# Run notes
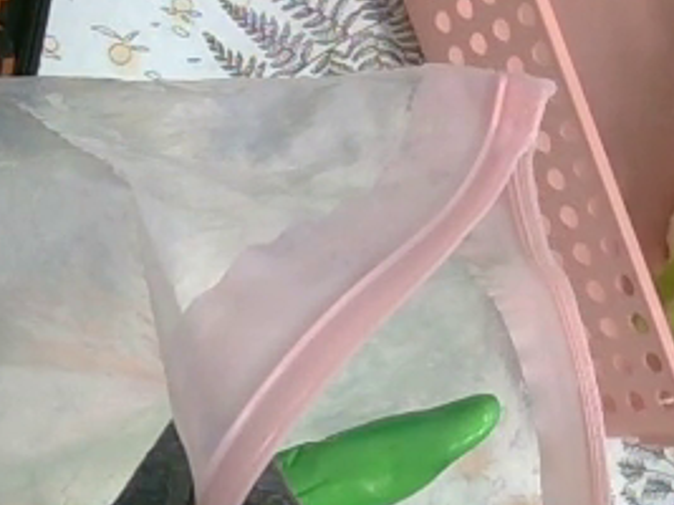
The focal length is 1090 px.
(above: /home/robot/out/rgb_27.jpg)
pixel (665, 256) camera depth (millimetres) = 510
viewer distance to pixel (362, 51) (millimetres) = 453
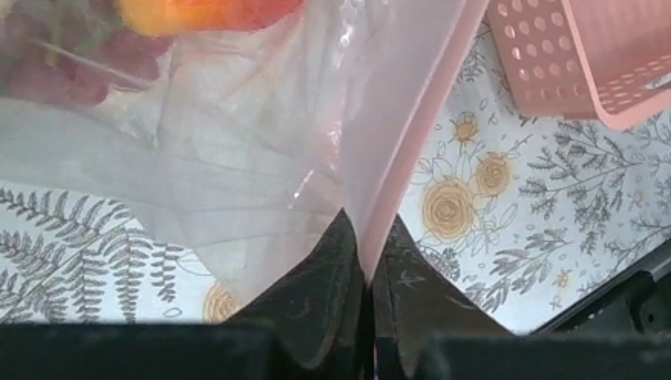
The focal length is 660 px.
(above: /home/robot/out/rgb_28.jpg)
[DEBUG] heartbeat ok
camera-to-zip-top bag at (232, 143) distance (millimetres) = 335
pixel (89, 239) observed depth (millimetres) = 347
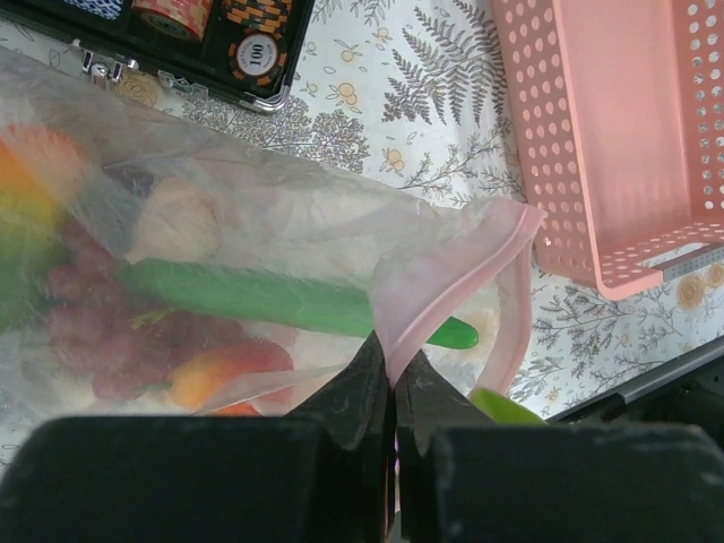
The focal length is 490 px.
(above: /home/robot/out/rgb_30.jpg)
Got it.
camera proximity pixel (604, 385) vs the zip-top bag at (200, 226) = zip-top bag at (200, 226)
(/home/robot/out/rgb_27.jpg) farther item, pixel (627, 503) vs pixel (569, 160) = pixel (627, 503)
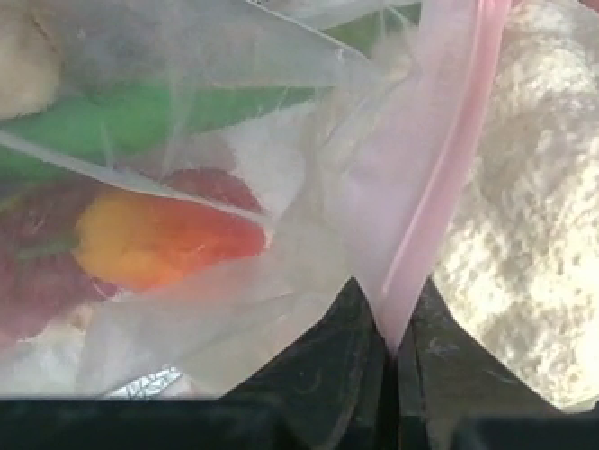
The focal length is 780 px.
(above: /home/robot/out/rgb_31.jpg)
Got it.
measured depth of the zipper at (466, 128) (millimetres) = 141
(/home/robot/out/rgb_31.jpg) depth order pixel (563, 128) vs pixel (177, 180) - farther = pixel (177, 180)
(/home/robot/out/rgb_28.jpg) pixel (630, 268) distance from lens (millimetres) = 501
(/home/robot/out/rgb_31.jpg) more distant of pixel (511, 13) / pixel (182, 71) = pixel (182, 71)
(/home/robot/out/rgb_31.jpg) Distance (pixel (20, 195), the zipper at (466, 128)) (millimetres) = 231
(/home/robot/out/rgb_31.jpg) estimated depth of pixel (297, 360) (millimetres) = 95
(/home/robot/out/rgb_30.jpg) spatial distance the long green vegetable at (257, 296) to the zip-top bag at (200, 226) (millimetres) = 56
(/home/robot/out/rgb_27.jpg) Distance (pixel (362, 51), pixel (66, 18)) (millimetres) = 124
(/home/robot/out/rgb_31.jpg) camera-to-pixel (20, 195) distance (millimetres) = 325
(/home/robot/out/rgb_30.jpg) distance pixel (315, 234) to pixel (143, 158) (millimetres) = 115
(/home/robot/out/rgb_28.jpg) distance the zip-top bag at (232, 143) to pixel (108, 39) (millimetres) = 77
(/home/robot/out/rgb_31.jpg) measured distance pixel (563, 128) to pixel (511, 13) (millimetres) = 30
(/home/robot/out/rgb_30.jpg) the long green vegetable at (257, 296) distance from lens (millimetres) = 319
